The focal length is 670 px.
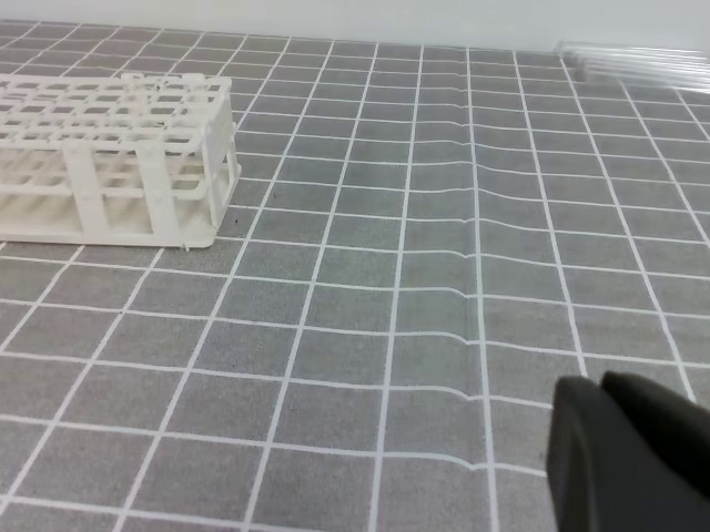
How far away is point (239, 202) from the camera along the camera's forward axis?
44.8 cm

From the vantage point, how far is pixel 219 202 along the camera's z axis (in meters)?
0.42

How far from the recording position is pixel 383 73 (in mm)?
646

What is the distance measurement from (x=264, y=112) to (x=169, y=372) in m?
0.31

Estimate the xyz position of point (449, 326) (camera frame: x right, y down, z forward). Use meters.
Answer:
(0.055, 0.022, 0.348)

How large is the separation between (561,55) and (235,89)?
331 millimetres

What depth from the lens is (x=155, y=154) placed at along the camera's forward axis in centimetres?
36.0

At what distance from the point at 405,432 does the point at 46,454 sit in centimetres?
15.0

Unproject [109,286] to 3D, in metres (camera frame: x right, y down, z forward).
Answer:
(-0.128, 0.001, 0.372)

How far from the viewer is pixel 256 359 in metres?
0.33

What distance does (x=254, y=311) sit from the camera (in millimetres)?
356

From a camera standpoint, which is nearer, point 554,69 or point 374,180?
point 374,180

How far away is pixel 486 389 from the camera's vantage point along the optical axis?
12.29 inches

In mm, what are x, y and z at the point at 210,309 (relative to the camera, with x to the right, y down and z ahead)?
(-70, 14, 357)

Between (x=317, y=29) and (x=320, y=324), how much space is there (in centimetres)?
47.7

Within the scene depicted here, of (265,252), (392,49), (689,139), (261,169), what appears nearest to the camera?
(265,252)

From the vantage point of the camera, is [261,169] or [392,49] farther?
[392,49]

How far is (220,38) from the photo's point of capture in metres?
0.72

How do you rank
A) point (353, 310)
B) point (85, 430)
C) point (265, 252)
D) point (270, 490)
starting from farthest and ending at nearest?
1. point (265, 252)
2. point (353, 310)
3. point (85, 430)
4. point (270, 490)

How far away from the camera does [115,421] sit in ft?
0.97

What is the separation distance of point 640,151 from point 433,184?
17.1cm

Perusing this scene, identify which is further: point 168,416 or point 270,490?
point 168,416

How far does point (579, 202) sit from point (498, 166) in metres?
0.07
